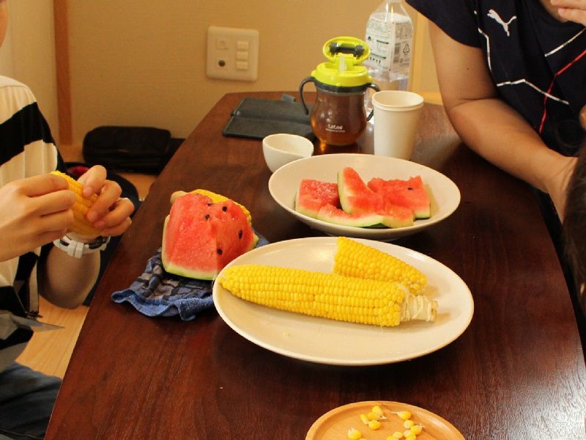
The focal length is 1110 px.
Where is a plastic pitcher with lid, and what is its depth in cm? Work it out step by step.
Location: (340, 92)
Endpoints: (334, 144), (346, 37)
Span in the image = sqrt((346 - 334)**2 + (144 - 37)**2) = 108 px
Actual span ~ 13.8 cm
Depth = focal length * actual span / span in the image = 1110 * 13.8 / 108 = 141.8 cm
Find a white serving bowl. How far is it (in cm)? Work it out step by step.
Location: (367, 172)
Endpoints: (269, 181), (459, 197)
Span in the image = sqrt((459 - 269)**2 + (197 - 181)**2) = 191 px
Actual span ~ 22.3 cm
Depth = focal length * actual span / span in the image = 1110 * 22.3 / 191 = 129.6 cm
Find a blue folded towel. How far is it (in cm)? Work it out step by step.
Location: (169, 291)
Endpoints: (112, 298), (267, 243)
Span in the image = sqrt((267 - 112)**2 + (298 - 243)**2) = 164 px
Actual span ~ 15.9 cm
Depth = focal length * actual span / span in the image = 1110 * 15.9 / 164 = 107.6 cm
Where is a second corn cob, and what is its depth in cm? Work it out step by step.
Location: (326, 295)
Endpoints: (216, 279), (434, 312)
Span in the image = sqrt((434 - 216)**2 + (312 - 279)**2) = 220 px
Actual span ~ 20.5 cm
Depth = focal length * actual span / span in the image = 1110 * 20.5 / 220 = 103.4 cm
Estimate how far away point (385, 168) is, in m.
1.34
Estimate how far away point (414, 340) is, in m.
1.02
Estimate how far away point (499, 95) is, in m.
1.52
